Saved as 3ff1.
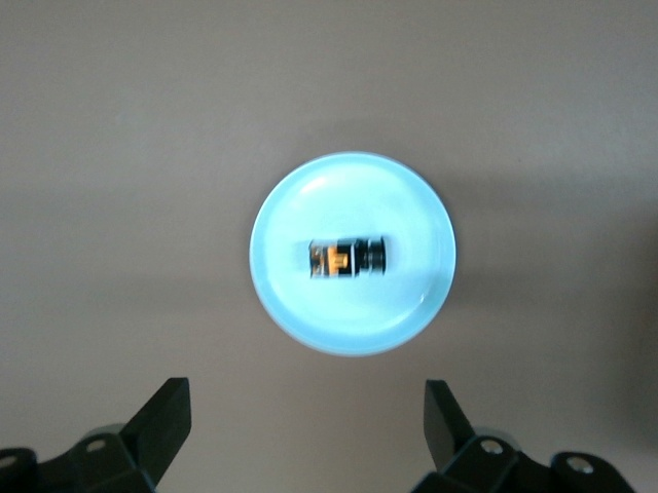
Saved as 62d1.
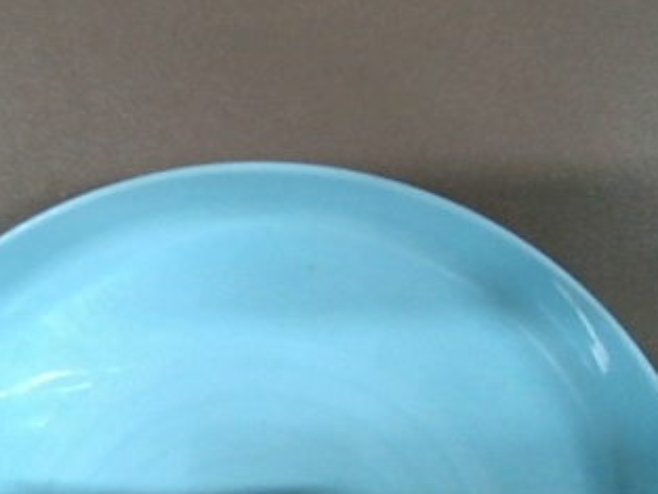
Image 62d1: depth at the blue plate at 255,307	17 cm.
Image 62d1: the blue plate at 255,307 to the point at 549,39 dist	8 cm.
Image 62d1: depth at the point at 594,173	18 cm.
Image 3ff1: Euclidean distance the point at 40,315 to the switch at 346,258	33 cm.
